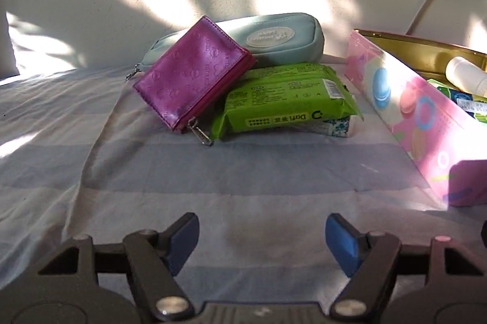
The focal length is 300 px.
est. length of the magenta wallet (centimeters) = 9.7
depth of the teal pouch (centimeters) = 31.5
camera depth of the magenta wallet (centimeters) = 26.4
